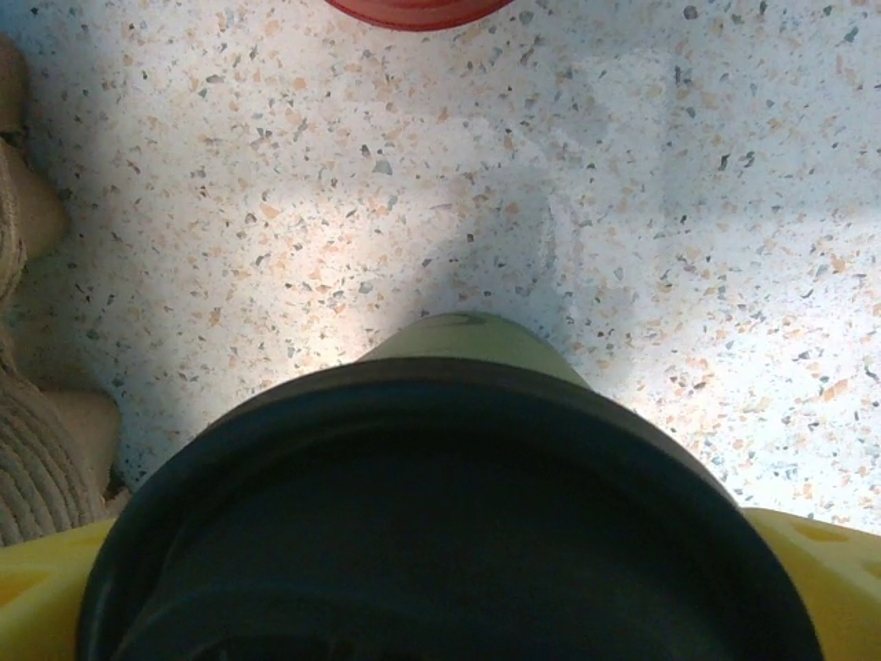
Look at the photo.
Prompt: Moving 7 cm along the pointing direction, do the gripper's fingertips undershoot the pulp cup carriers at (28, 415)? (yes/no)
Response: no

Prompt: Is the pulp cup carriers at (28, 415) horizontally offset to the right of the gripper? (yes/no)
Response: no

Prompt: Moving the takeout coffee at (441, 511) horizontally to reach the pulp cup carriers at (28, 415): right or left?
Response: left

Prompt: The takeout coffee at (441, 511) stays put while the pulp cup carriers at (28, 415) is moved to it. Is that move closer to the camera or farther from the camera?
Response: closer

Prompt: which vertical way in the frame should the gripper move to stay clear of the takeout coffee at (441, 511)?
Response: down

